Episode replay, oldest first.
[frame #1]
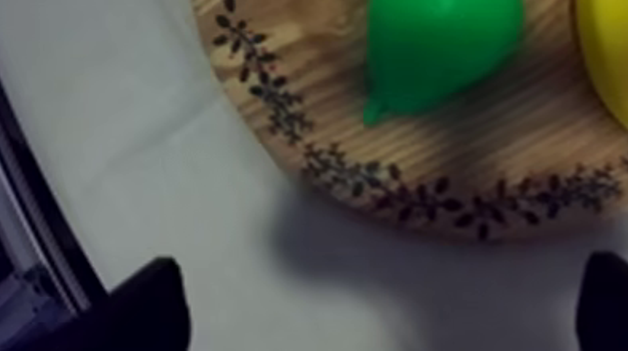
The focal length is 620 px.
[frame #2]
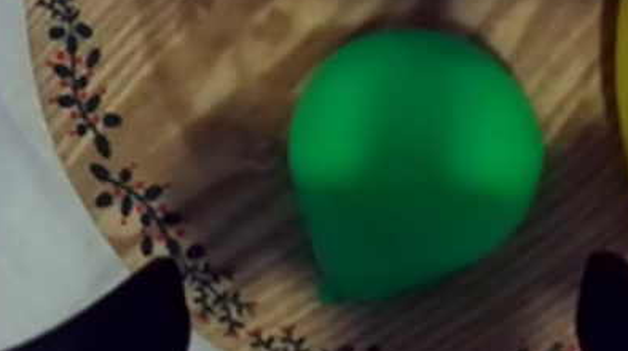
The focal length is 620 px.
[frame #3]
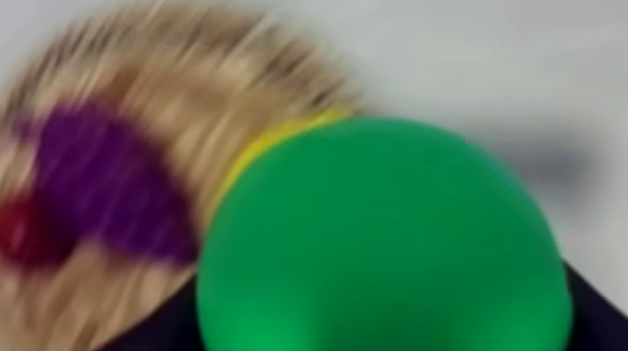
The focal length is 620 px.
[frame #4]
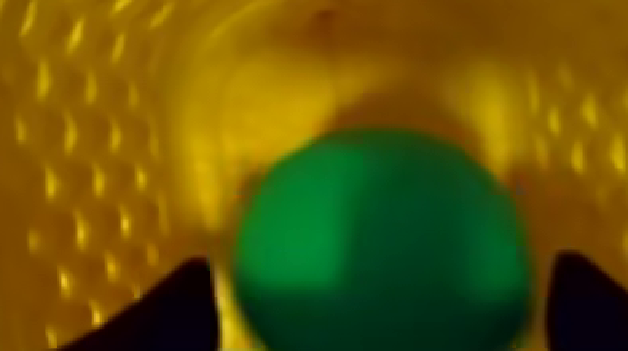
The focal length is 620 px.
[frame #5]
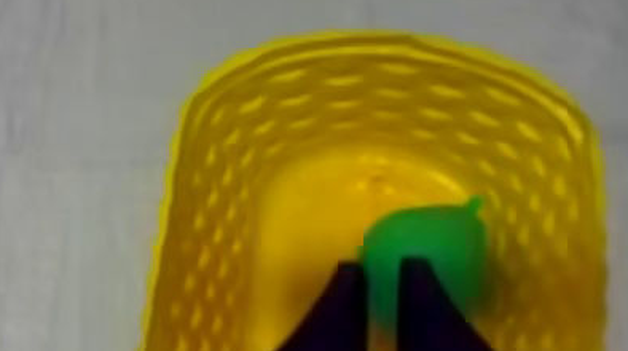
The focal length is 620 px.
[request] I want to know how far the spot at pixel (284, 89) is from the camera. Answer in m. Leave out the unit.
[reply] 0.28
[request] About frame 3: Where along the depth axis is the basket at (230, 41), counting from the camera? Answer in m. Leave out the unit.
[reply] 0.35
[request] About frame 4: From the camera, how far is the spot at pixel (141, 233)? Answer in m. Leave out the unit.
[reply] 0.20
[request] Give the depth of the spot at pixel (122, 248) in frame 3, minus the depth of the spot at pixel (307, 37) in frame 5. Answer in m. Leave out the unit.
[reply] 0.06
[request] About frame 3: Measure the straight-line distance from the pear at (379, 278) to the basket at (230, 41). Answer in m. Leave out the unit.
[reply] 0.28
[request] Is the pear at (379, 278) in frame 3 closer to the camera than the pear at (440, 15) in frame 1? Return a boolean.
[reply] True
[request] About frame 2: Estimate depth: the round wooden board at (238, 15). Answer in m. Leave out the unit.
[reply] 0.19
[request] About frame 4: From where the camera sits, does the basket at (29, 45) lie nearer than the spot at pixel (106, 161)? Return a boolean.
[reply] True
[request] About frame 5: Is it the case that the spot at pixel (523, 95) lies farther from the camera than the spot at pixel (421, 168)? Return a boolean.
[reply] False
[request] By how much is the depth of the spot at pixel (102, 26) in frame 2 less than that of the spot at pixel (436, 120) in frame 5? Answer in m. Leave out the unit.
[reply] 0.11
